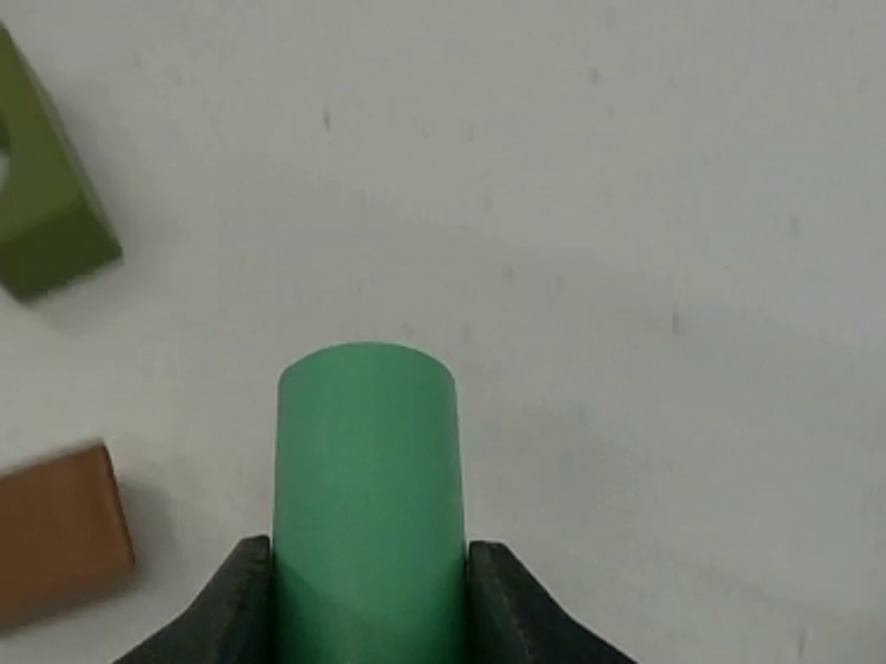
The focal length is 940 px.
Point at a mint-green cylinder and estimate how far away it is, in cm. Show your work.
Position in the image: (366, 537)
Opposite edges: (273, 553), (465, 553)
Size in the image = 465 - 273 = 192 px
Physical size: about 2.8 cm
Depth = focal length * physical size / size in the image = 940 * 2.8 / 192 = 13.7 cm
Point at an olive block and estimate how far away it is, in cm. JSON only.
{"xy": [10, 193], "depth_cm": 21.7}
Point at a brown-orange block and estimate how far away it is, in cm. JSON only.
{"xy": [8, 541], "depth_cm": 19.6}
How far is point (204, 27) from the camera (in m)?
0.262
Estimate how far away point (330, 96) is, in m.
0.252
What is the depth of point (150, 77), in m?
0.259
